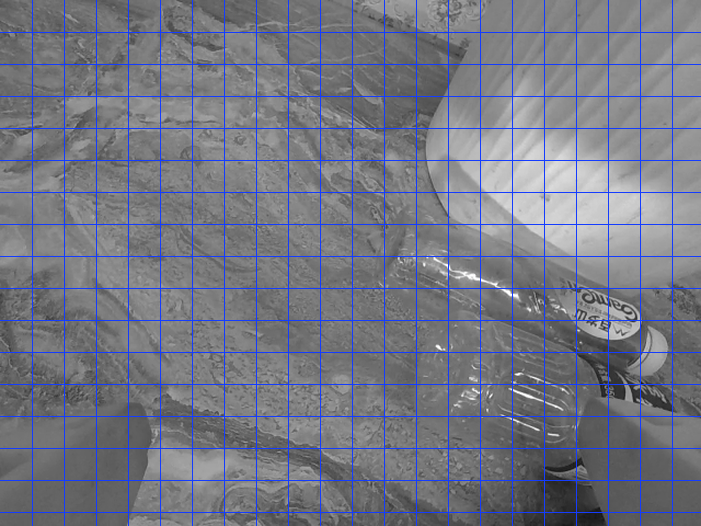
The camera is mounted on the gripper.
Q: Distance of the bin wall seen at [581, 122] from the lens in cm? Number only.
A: 20.5
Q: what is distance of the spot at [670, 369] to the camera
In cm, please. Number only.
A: 31.0
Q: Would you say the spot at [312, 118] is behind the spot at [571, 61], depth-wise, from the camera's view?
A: Yep
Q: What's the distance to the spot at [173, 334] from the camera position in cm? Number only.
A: 21.4
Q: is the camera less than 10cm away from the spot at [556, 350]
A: Nope
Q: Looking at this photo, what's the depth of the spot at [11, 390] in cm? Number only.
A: 18.3
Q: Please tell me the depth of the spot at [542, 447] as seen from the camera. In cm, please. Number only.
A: 19.8
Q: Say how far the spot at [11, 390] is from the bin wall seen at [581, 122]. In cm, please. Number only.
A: 28.5
